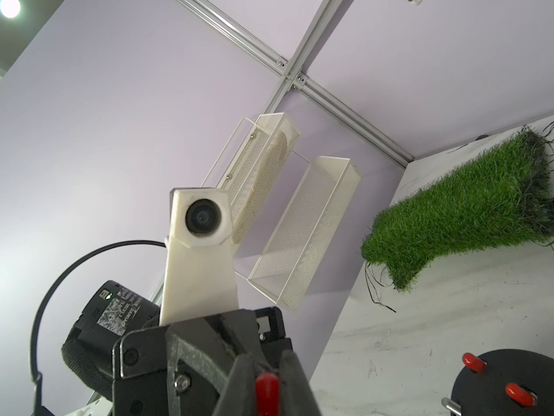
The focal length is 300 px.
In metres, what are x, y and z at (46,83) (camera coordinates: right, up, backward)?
(-0.539, 0.272, -0.664)

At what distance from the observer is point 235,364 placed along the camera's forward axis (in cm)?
8.8

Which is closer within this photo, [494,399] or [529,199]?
[494,399]

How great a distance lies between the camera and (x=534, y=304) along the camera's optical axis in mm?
378

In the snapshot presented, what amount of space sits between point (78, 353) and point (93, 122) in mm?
621

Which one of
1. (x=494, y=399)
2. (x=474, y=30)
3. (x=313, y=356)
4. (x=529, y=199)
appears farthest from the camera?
(x=313, y=356)

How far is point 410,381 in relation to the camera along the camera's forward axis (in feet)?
1.555

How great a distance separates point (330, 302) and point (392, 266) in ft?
0.732

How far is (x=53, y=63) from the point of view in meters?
0.670

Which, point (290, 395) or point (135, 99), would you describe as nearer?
point (290, 395)

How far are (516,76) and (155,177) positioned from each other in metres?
0.723

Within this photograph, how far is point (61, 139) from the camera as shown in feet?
2.179

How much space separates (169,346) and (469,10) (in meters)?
0.571

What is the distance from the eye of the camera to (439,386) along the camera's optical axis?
430mm

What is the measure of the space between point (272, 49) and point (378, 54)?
283mm

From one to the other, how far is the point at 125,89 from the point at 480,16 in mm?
717

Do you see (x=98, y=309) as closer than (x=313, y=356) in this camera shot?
Yes

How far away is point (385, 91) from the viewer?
0.689 m

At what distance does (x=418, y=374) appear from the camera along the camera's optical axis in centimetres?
47.0

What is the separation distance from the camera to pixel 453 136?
696mm

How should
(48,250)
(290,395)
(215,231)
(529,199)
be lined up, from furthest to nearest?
(48,250), (529,199), (215,231), (290,395)

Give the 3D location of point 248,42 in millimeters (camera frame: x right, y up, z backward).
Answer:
(-75, 397, -756)

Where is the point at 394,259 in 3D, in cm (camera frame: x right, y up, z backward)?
(23.0, -9.4, -61.1)
